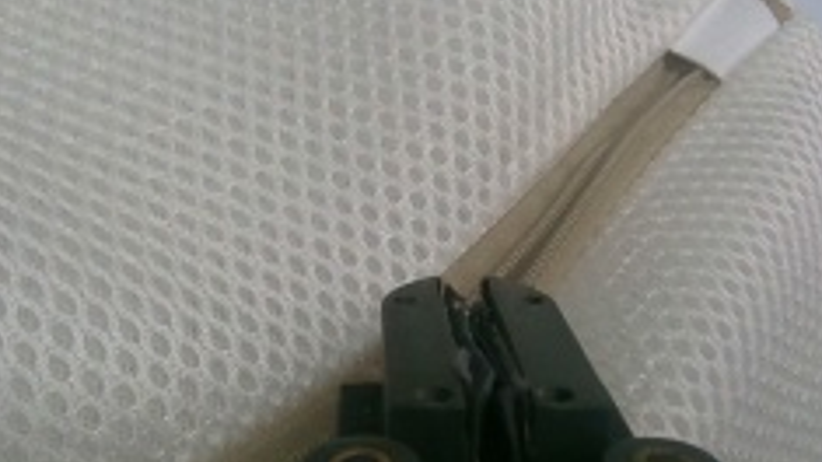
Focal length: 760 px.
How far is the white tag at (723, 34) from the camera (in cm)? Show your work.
Physical span ≈ 1.4 cm
Endpoints: (701, 12), (748, 59)
Apparent span = √((748 - 701)² + (59 - 12)²) = 66 px
Depth = focal length · physical span / apparent span = 760 · 1.4 / 66 = 16.1 cm
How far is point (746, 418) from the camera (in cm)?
10.0
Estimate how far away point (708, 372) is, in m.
0.098
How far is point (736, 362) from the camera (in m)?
0.101
